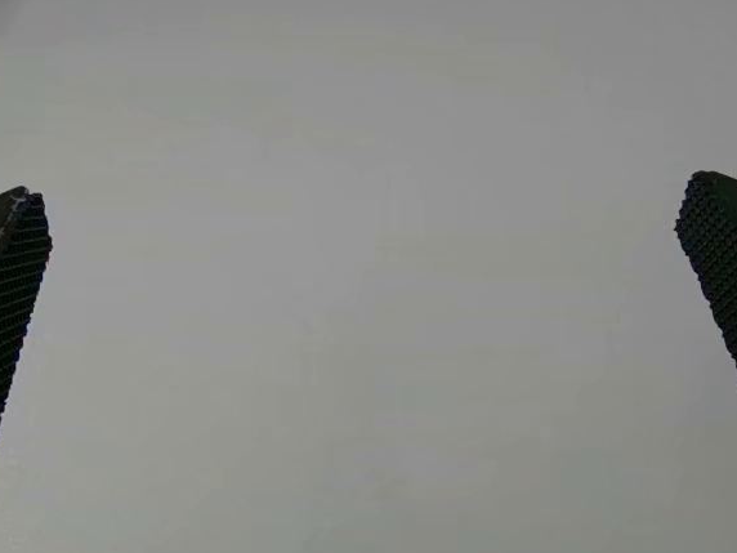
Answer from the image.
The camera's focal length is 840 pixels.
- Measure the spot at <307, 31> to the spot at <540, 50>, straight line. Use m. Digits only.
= 0.13
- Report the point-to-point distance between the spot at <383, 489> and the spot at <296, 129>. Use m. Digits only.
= 0.19
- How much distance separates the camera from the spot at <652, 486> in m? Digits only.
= 0.27
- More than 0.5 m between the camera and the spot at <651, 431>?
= No
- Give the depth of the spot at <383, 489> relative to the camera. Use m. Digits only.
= 0.27
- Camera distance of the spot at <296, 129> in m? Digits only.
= 0.40
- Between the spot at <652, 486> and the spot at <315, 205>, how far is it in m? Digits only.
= 0.17
